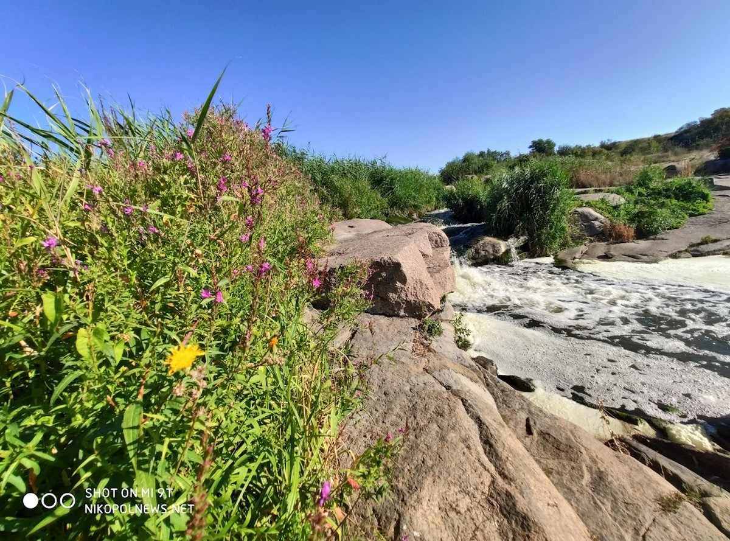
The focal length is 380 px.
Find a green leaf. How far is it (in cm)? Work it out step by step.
Pixel: (207, 106)
Edge pixels: (190, 142), (226, 66)
Span in the image = √((226 - 190)² + (142 - 66)²) = 84 px
Physical span ≈ 23.6 cm
Depth = focal length · physical span / span in the image = 380 · 23.6 / 84 = 106.8 cm
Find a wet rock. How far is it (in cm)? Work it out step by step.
Pixel: (396, 265)
Edge pixels: (335, 231), (452, 289)
Span in the image = √((452 - 335)² + (289 - 231)²) = 131 px
Physical span ≈ 89.1 cm
Depth = focal length · physical span / span in the image = 380 · 89.1 / 131 = 258.5 cm
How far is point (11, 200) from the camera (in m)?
1.015
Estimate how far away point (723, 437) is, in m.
1.887
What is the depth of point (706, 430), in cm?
192.7
